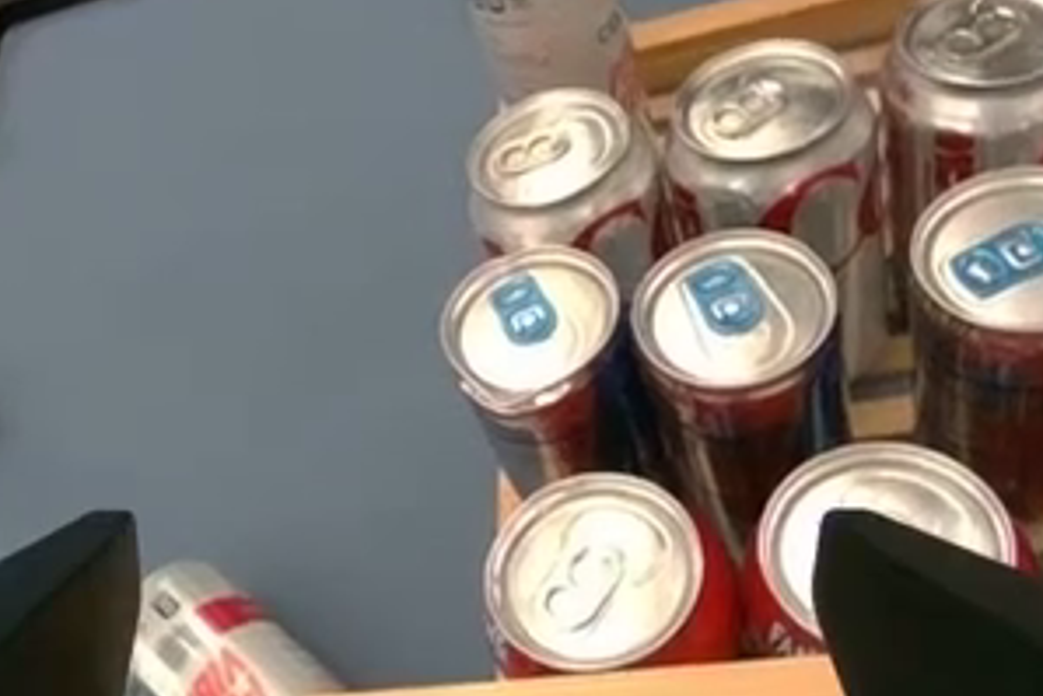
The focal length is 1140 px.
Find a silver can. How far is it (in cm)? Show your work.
Pixel: (775, 141)
Edge pixels: (670, 209), (883, 209)
Size in the image = 883 − 670 = 213 px
Real size ≈ 6.6 cm
Depth = focal length × real size / size in the image = 1140 × 6.6 / 213 = 35.3 cm
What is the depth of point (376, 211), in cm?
58.5
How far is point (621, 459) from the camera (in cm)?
32.2
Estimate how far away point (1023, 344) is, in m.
0.268
